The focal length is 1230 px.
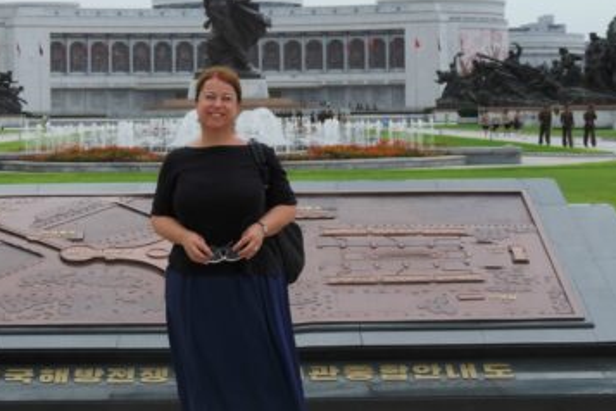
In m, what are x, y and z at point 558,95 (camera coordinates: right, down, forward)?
(12.85, -5.65, 63.88)

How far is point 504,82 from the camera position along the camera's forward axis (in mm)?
75057

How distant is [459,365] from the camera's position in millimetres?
7191

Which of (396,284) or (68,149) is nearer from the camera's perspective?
(396,284)

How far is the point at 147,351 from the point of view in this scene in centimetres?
709

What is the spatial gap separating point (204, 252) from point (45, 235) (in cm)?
283

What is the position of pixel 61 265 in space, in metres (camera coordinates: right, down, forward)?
(-1.55, 0.38, 7.65)

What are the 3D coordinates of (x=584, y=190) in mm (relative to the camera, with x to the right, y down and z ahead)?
(4520, -243, 20423)

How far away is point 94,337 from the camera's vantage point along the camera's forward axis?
7.16 metres

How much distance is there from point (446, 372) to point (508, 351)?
394mm

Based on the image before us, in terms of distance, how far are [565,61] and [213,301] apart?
63997 millimetres

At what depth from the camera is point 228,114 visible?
5529mm

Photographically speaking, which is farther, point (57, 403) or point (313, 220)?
point (313, 220)

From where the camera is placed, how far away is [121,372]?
7.07 meters

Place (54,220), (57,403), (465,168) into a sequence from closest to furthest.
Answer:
(57,403) < (54,220) < (465,168)

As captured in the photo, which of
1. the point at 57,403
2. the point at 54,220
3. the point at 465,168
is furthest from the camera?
the point at 465,168

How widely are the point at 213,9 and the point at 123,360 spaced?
132ft

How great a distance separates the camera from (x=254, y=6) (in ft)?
157

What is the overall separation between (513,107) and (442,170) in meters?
44.6

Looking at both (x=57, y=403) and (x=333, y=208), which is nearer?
(x=57, y=403)

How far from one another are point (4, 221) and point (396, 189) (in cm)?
270

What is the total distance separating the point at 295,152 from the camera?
99.1 feet

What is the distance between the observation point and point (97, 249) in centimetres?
780
